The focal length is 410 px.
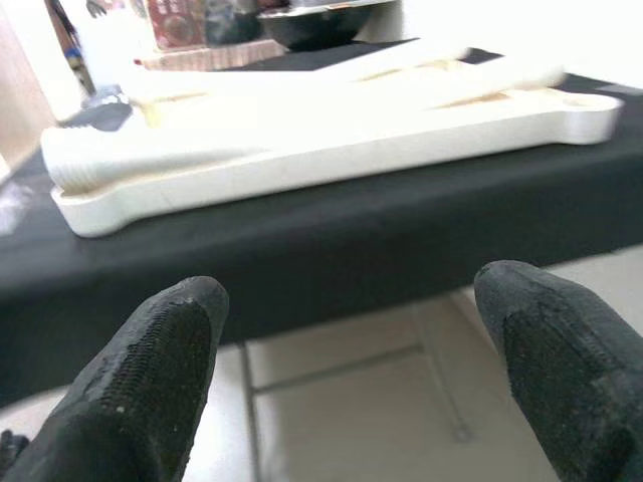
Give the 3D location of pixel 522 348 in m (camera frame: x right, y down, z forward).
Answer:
(0.038, 0.021, 0.077)

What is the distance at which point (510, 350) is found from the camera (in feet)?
0.266

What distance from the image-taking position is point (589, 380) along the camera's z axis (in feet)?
0.202

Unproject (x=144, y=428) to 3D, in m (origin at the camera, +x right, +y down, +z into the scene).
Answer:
(-0.027, 0.028, 0.061)

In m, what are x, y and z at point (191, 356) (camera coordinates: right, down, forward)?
(-0.025, 0.022, 0.075)

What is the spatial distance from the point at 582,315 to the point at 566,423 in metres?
0.018

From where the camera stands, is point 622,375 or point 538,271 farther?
point 538,271

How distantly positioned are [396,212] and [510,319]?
20.9 cm

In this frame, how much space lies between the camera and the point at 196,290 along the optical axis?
0.088 m

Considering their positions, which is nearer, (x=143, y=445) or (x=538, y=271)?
(x=143, y=445)

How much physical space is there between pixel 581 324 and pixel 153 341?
0.238 ft

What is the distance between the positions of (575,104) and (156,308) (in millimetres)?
393

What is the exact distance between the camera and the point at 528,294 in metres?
0.078

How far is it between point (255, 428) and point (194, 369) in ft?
2.961

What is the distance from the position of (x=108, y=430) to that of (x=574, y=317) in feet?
0.247

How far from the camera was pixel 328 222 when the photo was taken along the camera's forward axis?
10.93 inches

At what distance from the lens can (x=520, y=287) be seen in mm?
82

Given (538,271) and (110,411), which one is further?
(538,271)

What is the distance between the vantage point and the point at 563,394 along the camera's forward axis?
67 millimetres

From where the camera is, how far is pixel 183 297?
0.083 metres

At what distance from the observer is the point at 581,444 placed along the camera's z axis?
62 mm
